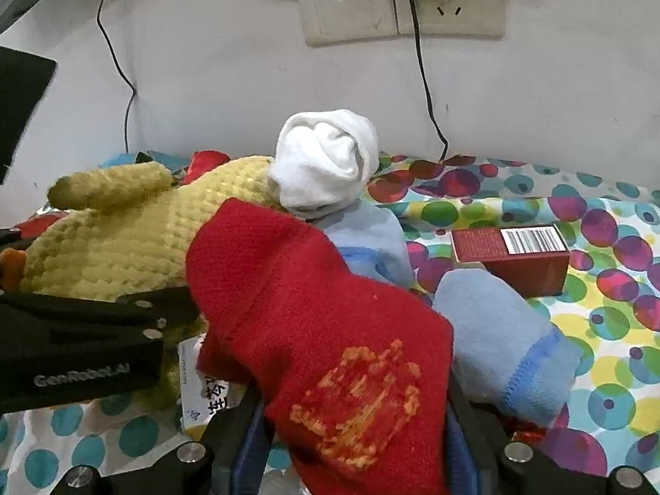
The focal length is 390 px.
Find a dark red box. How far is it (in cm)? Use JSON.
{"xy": [528, 257], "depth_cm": 18.1}
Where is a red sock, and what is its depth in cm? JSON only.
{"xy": [348, 358], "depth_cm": 9.2}
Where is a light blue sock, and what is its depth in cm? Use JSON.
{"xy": [513, 361], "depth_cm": 12.9}
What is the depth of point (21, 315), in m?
0.090
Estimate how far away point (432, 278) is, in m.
0.221
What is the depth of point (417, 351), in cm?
9.8
